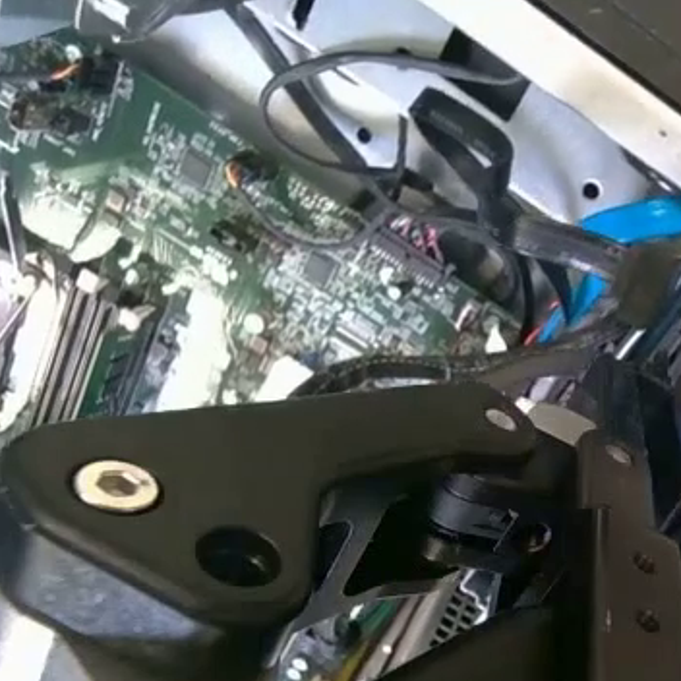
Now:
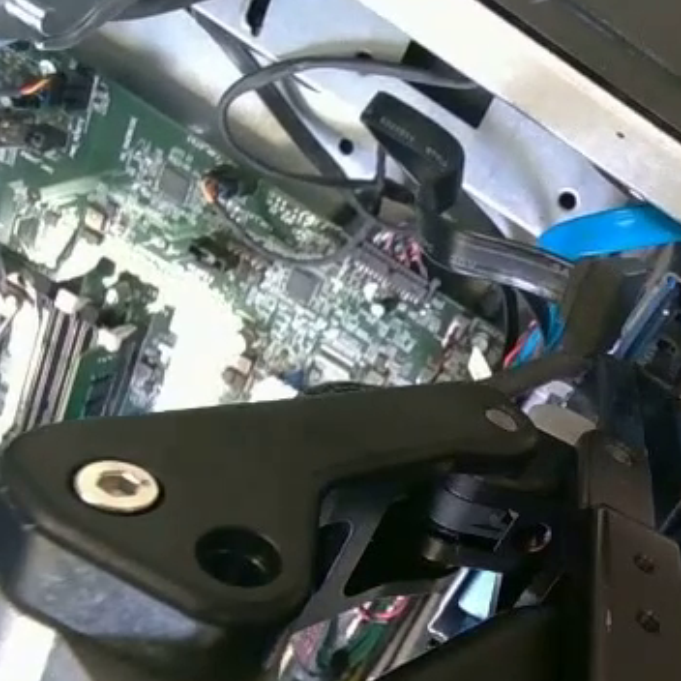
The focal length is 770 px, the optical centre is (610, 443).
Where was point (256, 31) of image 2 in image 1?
[300, 26]
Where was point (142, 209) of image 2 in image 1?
[162, 193]
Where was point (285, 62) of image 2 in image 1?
[328, 56]
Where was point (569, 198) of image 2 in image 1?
[593, 188]
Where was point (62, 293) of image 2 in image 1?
[84, 272]
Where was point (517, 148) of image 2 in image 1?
[546, 141]
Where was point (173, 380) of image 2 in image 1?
[187, 360]
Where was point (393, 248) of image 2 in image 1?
[410, 234]
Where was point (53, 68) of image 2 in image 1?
[79, 54]
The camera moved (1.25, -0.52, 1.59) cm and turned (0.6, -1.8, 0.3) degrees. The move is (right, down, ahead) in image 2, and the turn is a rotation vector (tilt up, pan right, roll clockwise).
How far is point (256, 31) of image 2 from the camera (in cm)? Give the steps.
Match in image 1: (300, 26)
Lens distortion: small
With the camera's turn undone = (300, 26) rotated by (-0.6, 1.8, -0.3) degrees = (327, 43)
Parallax in x = 327 − 256 = 71 px
Pixels from centre = 327 − 610 = -283 px
Depth = (focal length × move right − pixels from centre × move ahead) ÷ parallax = (770 × 1.25 − (-283) × 1.59) ÷ 71 = (962.5 − (-449.97)) ÷ 71 = 1412.47 ÷ 71 = 19.9 cm
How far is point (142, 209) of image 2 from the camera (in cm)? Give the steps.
Match in image 1: (162, 193)
Lens distortion: too large to triangulate
Depth by eye ≈ 30.4 cm
